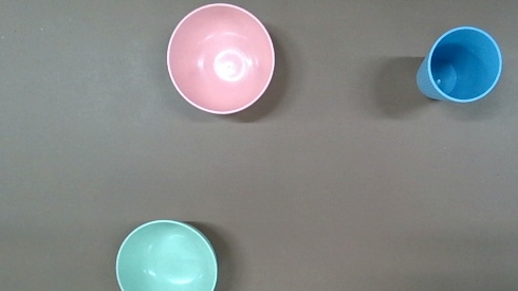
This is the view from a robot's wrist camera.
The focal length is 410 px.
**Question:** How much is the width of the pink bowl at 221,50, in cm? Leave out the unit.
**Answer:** 13.4

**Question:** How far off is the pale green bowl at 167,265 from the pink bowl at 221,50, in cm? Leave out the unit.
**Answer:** 30.9

